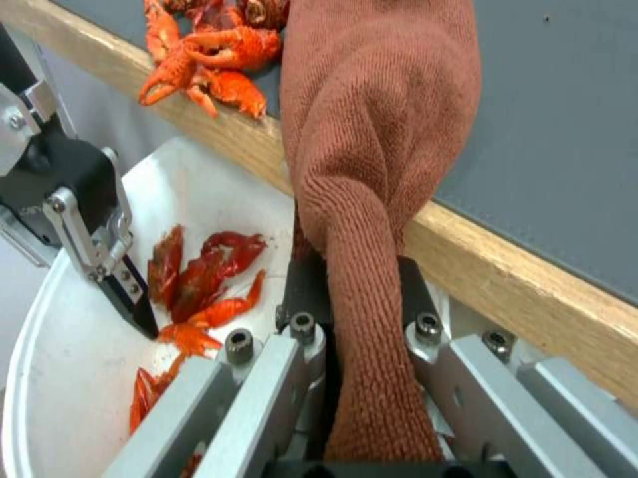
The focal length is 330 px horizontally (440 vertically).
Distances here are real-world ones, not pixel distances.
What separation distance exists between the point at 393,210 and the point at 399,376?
6.2 cm

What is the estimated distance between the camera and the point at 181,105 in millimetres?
191

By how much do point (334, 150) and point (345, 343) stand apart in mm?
47

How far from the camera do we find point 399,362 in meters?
0.08

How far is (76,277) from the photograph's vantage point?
0.22 meters

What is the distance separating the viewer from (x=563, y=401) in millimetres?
68

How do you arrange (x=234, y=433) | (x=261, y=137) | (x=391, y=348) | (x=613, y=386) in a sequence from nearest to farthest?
(x=234, y=433), (x=391, y=348), (x=613, y=386), (x=261, y=137)

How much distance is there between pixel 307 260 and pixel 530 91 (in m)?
0.15

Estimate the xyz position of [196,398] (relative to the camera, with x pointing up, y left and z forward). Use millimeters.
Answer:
(-25, 27, 70)

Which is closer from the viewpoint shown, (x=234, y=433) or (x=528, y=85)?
(x=234, y=433)

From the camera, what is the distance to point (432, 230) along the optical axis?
12.9cm

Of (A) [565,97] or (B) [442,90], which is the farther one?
(A) [565,97]

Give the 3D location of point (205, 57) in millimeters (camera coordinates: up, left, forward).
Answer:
(76, 61, 173)

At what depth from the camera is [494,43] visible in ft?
0.70

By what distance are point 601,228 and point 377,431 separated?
0.11 metres

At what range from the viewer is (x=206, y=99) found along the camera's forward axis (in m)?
0.17

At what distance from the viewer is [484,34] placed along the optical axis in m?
0.22

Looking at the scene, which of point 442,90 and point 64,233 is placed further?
point 64,233

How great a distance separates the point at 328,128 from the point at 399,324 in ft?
0.18

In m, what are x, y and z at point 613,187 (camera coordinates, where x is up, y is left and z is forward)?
(0.018, -0.123, 0.134)

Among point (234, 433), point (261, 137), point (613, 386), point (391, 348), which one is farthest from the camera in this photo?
point (261, 137)

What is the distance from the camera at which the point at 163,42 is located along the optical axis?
18.6 cm

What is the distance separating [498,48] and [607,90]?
0.203ft
